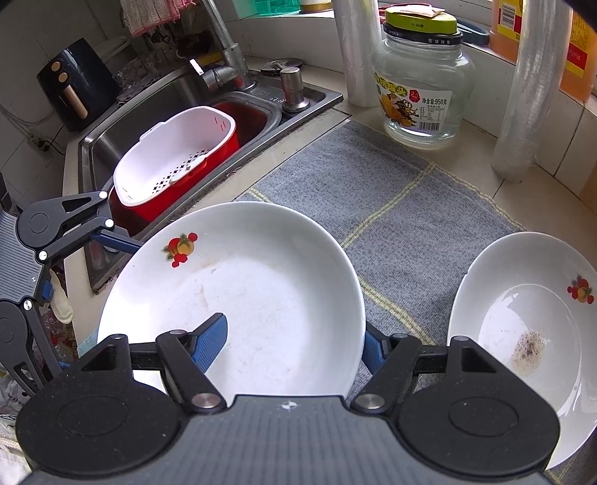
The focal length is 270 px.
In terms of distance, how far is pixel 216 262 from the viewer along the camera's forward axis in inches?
7.64

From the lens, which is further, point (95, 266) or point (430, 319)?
point (95, 266)

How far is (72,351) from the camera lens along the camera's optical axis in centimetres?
109.3

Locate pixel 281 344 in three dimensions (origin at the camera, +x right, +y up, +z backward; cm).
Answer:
(-0.5, -5.1, -15.7)

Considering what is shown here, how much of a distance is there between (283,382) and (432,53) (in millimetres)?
293

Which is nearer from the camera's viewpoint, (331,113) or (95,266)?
(95,266)

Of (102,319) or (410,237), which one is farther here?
(410,237)

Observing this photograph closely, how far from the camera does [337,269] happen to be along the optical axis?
147 millimetres

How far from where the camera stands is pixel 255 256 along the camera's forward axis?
186mm

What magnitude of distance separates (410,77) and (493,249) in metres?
0.173

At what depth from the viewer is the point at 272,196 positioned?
10.86 inches

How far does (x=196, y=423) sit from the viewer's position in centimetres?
4.6

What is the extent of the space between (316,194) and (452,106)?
17.3 cm

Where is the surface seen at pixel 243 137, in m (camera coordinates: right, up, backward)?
(-0.067, 0.174, -0.374)

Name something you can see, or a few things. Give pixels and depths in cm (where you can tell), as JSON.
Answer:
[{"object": "brown stain", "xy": [522, 336]}, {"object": "grey mat", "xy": [373, 209], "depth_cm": 24.3}, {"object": "red basin", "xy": [175, 160], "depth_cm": 47.2}, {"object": "sink", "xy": [179, 101], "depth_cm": 69.9}]

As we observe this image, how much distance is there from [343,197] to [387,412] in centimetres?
22.8

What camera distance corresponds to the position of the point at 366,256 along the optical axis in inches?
8.69

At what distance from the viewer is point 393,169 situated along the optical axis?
0.261m
